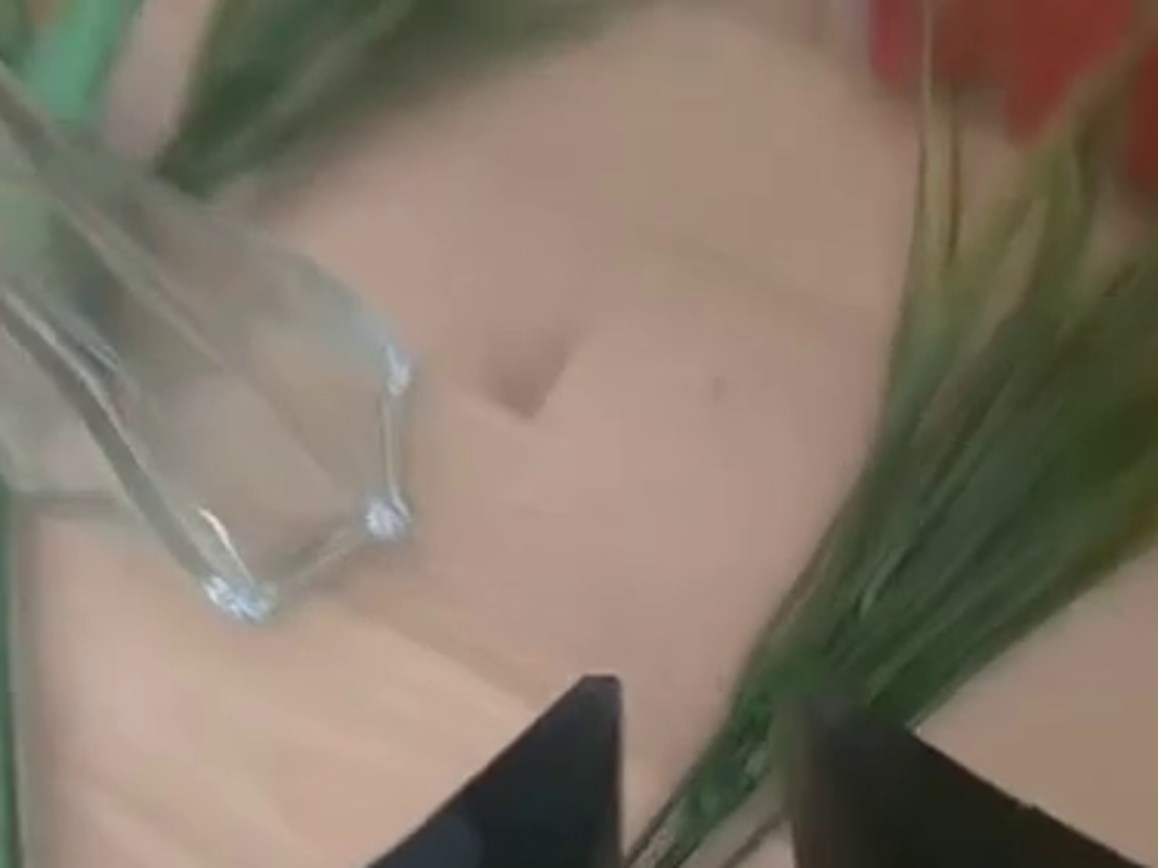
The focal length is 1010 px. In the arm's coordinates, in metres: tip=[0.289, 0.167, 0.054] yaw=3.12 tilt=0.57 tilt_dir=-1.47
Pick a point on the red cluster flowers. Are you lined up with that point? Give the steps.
Red cluster flowers: at (992, 464)
Going straight down, the gripper lands at: (713, 731)
Error right in the image ≈ 0.050 m
Error up in the image ≈ 0.046 m
Image right, in the arm's axes = (cos(yaw), sin(yaw)) = (cos(3.12), sin(3.12)) = (-1.000, 0.022)
Image up, in the arm's axes = (-sin(yaw), cos(yaw)) = (-0.022, -1.000)
Move = error right * image right + error up * image up = 0.050 * (-1.000, 0.022) + 0.046 * (-0.022, -1.000) = (-0.051, -0.045) m
Target = tip + move = (0.289, 0.167) + (-0.051, -0.045) = (0.238, 0.122) m
Distance to move = sqrt((-0.051)^2 + (-0.045)^2) = 0.068 m
Lined up (within 0.02 m)? 0.068 >= 0.02, so no
